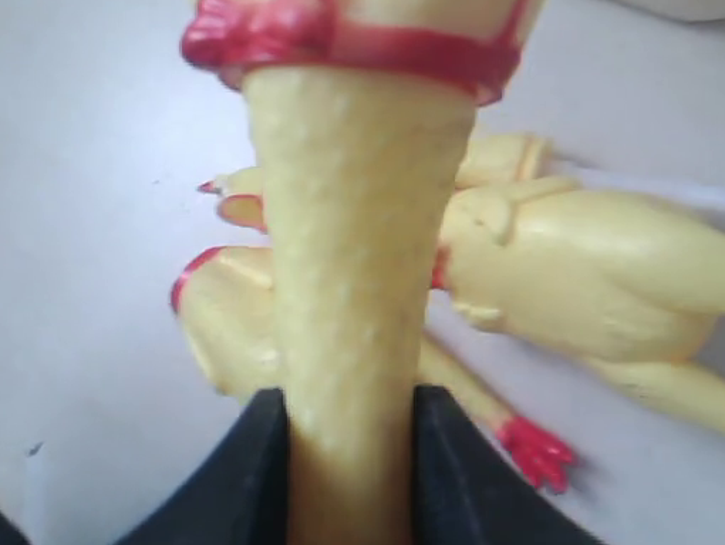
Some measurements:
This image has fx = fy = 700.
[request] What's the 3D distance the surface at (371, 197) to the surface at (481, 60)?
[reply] 0.9 in
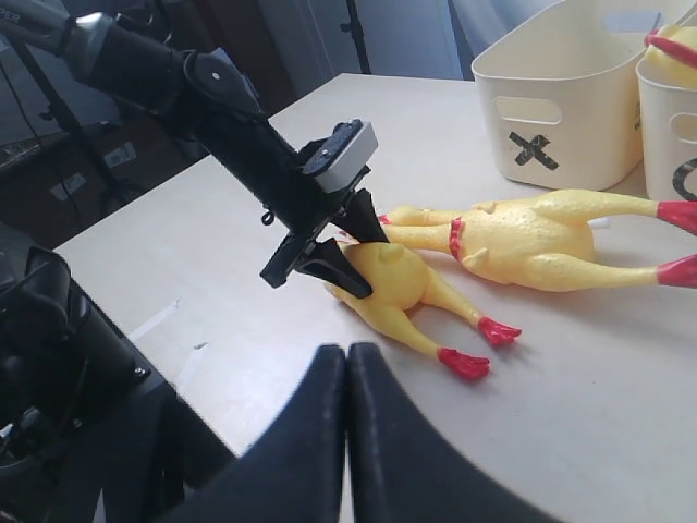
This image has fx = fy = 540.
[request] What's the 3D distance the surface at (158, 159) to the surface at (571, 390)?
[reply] 75.1 in
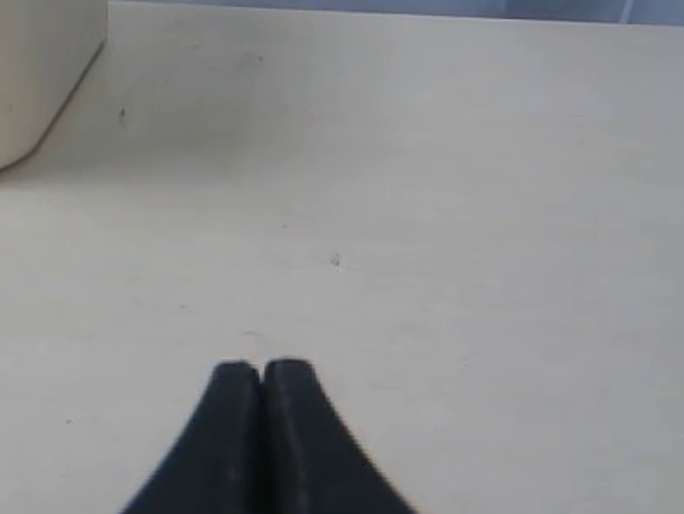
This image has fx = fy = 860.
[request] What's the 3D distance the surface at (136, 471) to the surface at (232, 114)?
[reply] 10.8 in
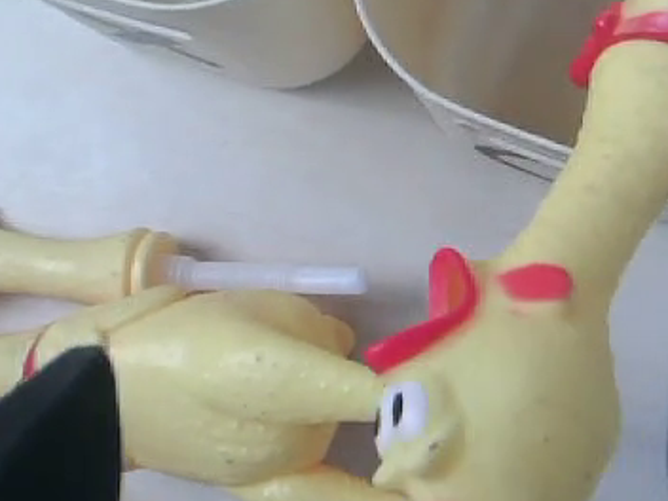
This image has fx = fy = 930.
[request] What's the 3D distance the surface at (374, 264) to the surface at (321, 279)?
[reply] 1.1 in
